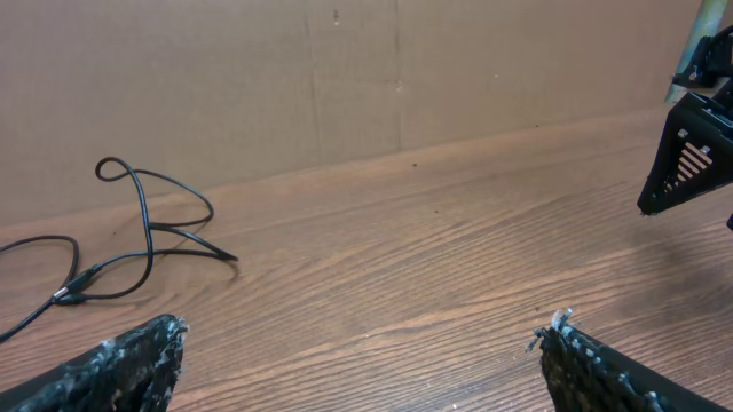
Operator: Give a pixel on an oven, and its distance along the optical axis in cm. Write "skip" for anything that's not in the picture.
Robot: skip
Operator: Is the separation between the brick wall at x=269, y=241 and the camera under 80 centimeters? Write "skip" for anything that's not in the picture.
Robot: skip
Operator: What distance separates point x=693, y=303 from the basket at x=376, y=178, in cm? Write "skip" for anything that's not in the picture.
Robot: skip
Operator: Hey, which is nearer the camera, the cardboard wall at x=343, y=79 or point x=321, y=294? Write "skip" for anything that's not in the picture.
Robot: Point x=321, y=294 is nearer the lens.
